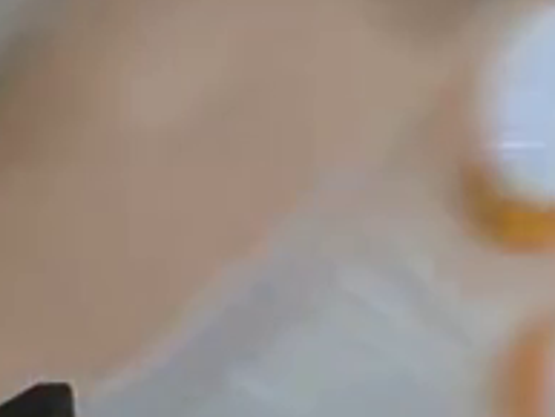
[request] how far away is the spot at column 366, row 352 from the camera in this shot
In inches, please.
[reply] The camera is 9.8 inches from the spot at column 366, row 352.
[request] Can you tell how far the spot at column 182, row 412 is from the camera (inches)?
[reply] Roughly 9.8 inches from the viewpoint.
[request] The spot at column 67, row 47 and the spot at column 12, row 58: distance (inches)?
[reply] 0.6 inches
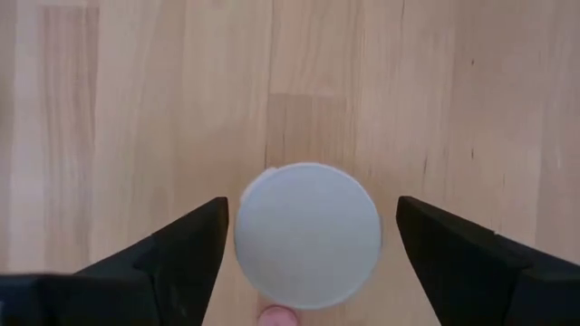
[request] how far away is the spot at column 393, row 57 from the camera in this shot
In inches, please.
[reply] The camera is 5.8 inches from the spot at column 393, row 57.
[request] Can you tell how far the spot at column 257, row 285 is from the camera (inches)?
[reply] Roughly 3.4 inches from the viewpoint.
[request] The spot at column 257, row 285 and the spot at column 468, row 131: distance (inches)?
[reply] 5.0 inches
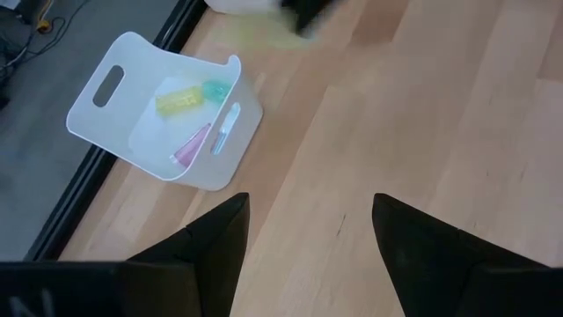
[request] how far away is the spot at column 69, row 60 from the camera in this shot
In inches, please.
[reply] The camera is 74.8 inches from the spot at column 69, row 60.
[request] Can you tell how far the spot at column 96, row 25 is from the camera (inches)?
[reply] Roughly 75.9 inches from the viewpoint.
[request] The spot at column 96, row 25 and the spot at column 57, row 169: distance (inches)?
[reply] 40.7 inches
